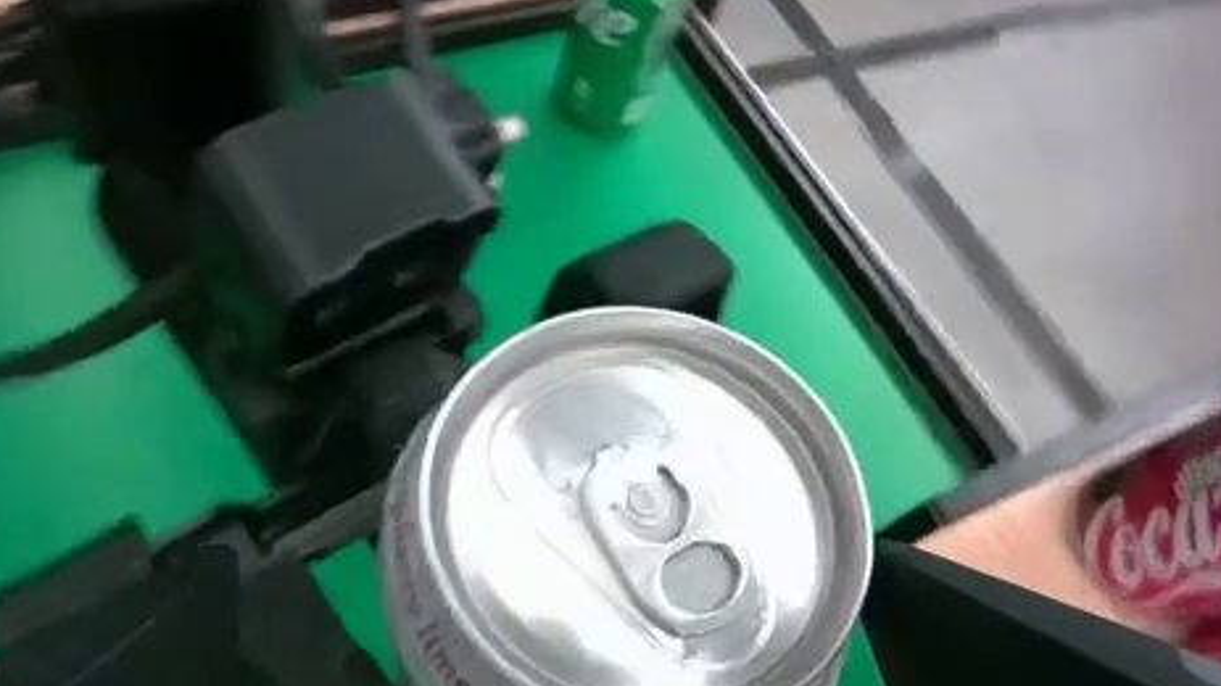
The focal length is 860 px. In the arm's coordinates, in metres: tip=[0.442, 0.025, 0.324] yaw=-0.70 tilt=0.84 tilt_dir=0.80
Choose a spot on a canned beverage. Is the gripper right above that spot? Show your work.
Canned beverage: at (631, 579)
Going straight down, the gripper lands at: (570, 585)
Gap right in the picture: about 0.006 m
Gap up in the picture: about -0.001 m
Picture right, in the arm's axes = (cos(yaw), sin(yaw)) = (cos(-0.70), sin(-0.70)) = (0.765, -0.644)
Picture up, in the arm's axes = (-sin(yaw), cos(yaw)) = (0.644, 0.765)
Move = gap right * picture right + gap up * picture up = 0.006 * (0.765, -0.644) + (-0.001) * (0.644, 0.765) = (0.004, -0.005) m
Target = tip + move = (0.442, 0.025) + (0.004, -0.005) = (0.446, 0.020) m
Length of the move = sqrt(0.004^2 + (-0.005)^2) = 0.006 m
Lined up (within 0.02 m)? 0.006 < 0.02, so yes
